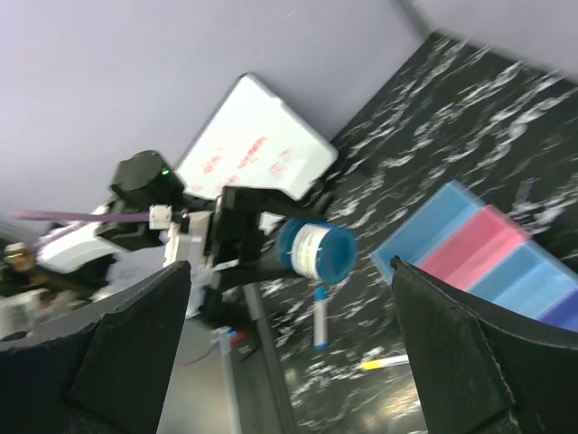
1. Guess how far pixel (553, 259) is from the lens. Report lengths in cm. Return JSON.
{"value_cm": 46}
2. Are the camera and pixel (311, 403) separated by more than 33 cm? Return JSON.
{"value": true}
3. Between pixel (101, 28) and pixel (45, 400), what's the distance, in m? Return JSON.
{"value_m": 0.83}
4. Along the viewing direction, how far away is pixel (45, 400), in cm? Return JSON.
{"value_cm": 6}
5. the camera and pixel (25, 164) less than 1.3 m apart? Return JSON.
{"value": true}
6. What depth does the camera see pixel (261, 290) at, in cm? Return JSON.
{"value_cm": 87}
